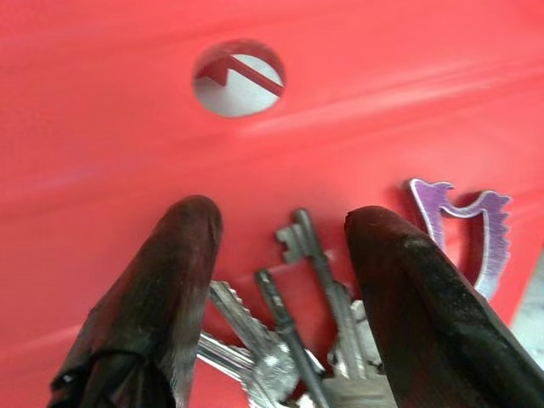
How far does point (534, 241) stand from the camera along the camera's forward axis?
0.382ft

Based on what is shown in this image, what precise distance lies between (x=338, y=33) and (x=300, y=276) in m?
0.078

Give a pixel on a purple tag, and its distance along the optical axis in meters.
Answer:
(464, 234), 0.119 meters

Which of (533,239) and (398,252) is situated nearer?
(398,252)

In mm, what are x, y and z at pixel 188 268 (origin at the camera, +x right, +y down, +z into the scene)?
(-16, 13, 67)

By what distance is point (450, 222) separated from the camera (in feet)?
0.384

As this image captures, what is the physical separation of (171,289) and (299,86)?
0.078m

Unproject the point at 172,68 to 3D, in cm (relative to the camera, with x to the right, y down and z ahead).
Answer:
(-2.9, -4.0, 10.4)

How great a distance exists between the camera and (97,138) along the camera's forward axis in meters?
0.102

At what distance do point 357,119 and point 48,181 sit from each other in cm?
9.8

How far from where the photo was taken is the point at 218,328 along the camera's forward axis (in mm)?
106

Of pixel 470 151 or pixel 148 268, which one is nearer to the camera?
pixel 148 268

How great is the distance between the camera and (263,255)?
0.107 meters

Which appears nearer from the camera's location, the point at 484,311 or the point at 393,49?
the point at 484,311

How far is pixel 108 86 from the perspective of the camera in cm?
10.2

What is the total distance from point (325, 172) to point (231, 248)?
0.039 metres

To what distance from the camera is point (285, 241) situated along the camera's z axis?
10.7cm

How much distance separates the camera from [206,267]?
3.18 inches
